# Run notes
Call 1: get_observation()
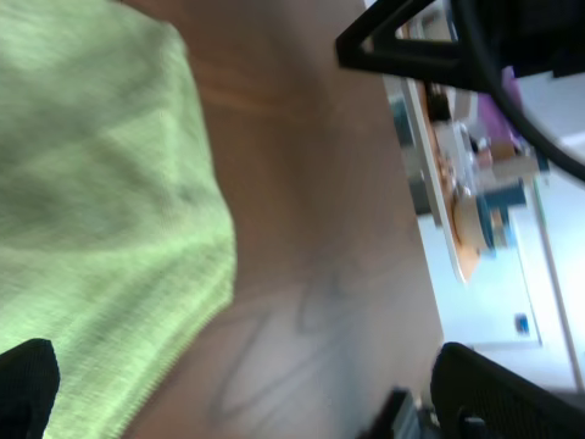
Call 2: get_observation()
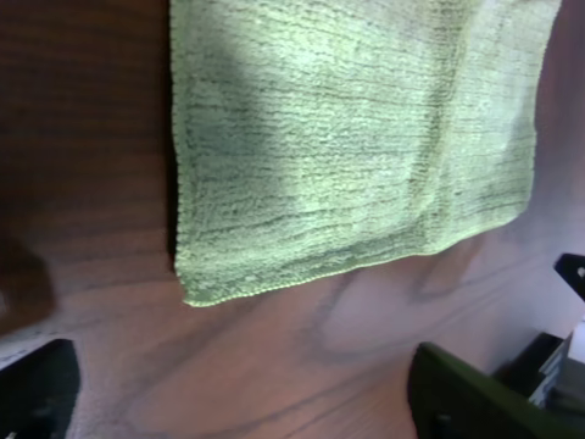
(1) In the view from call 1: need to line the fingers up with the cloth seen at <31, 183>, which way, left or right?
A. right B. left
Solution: B
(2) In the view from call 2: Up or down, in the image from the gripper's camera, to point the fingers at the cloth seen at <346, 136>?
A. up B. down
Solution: A
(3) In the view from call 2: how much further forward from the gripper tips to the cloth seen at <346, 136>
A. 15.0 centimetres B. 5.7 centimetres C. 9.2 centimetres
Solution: C
